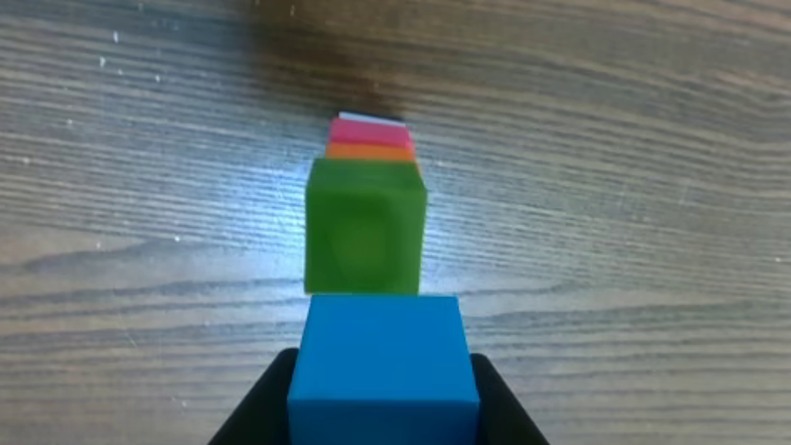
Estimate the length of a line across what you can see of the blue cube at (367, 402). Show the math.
Real span ≈ 2.5 cm
Endpoints: (287, 402), (478, 402)
Span in pixels = 478 - 287 = 191 px
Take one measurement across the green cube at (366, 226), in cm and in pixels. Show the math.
Real span ≈ 2.6 cm
Endpoints: (305, 225), (422, 227)
Span in pixels = √((422 - 305)² + (227 - 225)²) = 117 px
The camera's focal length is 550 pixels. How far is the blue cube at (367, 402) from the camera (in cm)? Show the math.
Distance = focal length · real span / span in pixels = 550 · 2.5 / 191 = 7.2 cm
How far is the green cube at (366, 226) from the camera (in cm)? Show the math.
Distance = focal length · real span / span in pixels = 550 · 2.6 / 117 = 12.2 cm
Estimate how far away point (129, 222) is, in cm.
22.3
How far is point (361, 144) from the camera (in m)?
0.163
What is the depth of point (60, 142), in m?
0.211
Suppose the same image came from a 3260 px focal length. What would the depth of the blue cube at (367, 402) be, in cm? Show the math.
Distance = focal length · real span / span in pixels = 3260 · 2.5 / 191 = 42.7 cm
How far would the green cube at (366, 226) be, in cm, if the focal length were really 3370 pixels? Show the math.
Distance = focal length · real span / span in pixels = 3370 · 2.6 / 117 = 74.9 cm
